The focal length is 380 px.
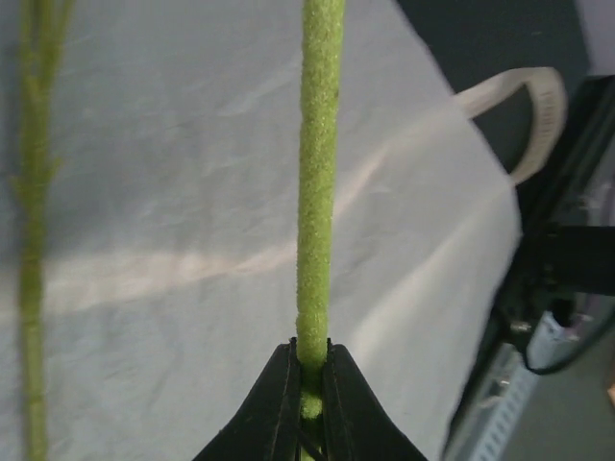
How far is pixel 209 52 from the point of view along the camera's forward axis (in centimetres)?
17.4

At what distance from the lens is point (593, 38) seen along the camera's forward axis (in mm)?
485

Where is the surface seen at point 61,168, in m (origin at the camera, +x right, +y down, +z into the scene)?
(-0.095, -0.025, 0.143)

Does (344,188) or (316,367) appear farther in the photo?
(344,188)

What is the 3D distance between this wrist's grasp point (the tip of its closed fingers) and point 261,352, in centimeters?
10.4

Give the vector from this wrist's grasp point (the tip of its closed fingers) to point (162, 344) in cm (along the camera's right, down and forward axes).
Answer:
(-6.5, 1.5, 6.9)

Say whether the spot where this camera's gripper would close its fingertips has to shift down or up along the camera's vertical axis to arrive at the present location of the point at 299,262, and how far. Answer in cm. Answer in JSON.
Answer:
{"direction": "up", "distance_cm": 2.8}

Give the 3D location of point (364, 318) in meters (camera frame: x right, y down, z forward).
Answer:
(0.034, 0.051, 0.229)

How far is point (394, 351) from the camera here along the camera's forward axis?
24.6 cm

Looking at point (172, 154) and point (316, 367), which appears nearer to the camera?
point (316, 367)

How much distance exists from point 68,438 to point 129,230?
0.085 m

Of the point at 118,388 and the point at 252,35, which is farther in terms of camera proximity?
the point at 252,35

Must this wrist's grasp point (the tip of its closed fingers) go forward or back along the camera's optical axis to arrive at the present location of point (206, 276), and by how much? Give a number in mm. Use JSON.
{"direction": "forward", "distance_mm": 79}

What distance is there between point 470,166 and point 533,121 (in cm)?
14.3

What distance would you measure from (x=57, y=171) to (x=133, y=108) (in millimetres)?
39

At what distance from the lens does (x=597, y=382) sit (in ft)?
1.511

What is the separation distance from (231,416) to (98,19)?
0.608ft

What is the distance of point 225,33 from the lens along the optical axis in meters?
0.178

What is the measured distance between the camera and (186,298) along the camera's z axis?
170 mm

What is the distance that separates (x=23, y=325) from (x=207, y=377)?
0.078 m

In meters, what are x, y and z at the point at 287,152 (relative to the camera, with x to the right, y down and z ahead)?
(-0.011, -0.043, 0.197)

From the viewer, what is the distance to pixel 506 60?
0.332 m

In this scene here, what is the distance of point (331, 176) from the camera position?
2.63 inches

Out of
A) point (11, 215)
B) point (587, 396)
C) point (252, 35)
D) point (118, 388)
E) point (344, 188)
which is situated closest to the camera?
point (11, 215)

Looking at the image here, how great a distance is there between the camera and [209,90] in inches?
6.87

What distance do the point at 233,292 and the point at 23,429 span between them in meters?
0.093

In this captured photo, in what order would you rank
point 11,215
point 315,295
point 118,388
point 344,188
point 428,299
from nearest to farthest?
point 315,295 < point 11,215 < point 118,388 < point 344,188 < point 428,299
